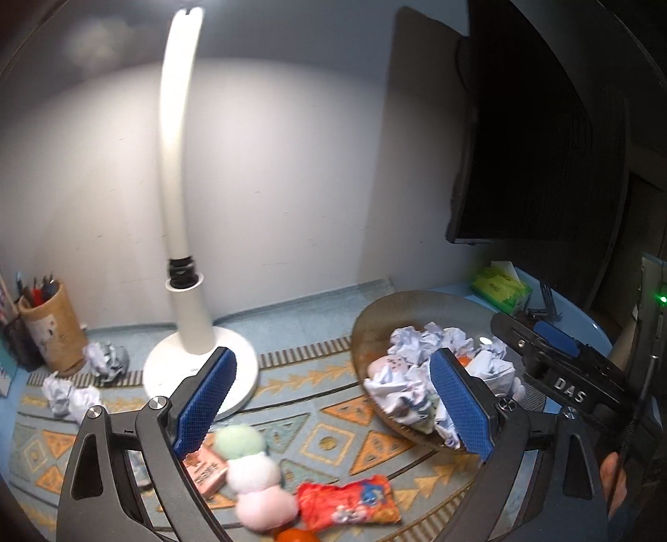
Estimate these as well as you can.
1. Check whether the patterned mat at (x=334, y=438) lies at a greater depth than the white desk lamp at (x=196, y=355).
Nope
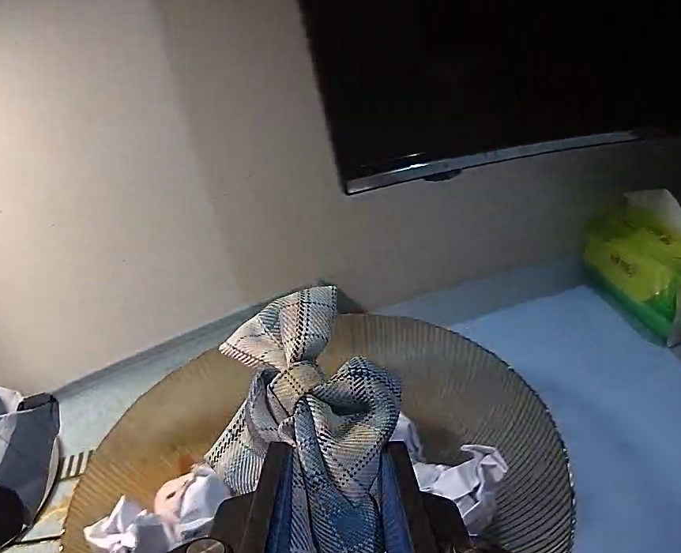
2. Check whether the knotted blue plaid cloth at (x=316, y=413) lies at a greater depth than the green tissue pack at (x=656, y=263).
Nope
